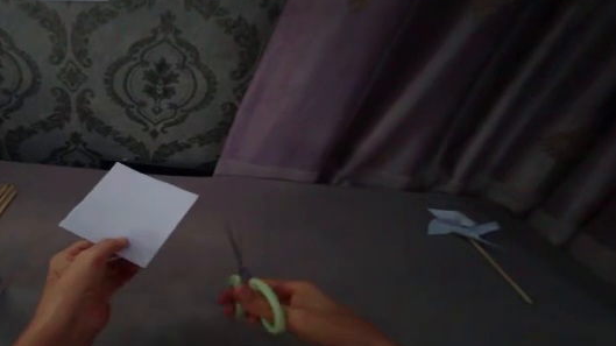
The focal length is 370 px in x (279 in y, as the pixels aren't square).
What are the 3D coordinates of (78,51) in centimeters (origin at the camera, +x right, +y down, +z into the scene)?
(-41.2, -31.0, 61.8)

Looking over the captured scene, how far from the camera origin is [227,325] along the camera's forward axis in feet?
1.274

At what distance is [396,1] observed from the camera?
60.3 centimetres

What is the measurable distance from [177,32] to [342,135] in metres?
0.386

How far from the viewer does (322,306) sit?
0.306 metres

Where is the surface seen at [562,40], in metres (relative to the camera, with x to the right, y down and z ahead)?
(0.335, -0.251, 0.750)

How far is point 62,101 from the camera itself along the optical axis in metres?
0.666

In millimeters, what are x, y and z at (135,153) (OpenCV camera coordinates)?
(-375, -66, 786)

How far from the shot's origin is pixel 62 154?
29.54 inches

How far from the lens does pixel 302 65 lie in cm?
65.7

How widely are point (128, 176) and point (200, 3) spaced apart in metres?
0.486

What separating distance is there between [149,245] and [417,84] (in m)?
0.574

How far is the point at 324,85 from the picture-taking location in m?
0.687

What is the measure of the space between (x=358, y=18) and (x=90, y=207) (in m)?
0.510

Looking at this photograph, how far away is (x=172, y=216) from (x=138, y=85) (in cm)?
50.2

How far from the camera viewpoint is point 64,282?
229 mm

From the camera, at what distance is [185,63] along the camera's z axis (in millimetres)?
683
